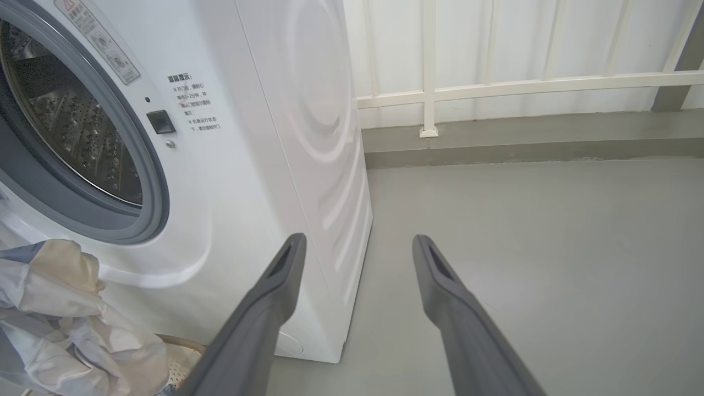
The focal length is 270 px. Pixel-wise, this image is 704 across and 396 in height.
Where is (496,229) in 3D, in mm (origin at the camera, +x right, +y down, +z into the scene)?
(351, 72, 646)

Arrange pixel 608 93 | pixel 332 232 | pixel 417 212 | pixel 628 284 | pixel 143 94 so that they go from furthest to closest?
1. pixel 608 93
2. pixel 417 212
3. pixel 628 284
4. pixel 332 232
5. pixel 143 94

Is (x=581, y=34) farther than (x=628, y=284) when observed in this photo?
Yes

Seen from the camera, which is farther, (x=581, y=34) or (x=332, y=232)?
(x=581, y=34)

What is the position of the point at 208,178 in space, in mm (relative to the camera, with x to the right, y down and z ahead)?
(-133, -20, 249)

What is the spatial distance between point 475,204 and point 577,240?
23.3 cm

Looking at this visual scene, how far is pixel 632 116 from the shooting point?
33.50 inches

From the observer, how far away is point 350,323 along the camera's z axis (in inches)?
20.58

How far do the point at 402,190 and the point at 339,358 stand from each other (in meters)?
0.520

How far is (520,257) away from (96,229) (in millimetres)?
771

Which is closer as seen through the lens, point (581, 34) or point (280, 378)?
point (280, 378)

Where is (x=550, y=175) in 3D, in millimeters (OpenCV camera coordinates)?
(580, -70, 770)

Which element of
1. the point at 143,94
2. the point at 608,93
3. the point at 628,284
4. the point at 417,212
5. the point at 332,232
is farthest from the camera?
the point at 608,93

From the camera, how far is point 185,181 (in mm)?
284

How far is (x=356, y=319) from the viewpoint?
52.8cm

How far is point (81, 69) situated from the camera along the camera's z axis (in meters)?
0.225

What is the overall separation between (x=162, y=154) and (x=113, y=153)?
13.68 inches

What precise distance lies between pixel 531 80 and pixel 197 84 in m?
0.997

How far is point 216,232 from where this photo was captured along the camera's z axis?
29.4 centimetres

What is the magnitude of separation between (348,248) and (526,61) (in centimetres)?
82.4

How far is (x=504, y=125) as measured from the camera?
3.085ft

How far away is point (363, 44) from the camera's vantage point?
2.775 feet

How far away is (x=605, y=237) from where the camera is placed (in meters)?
0.570
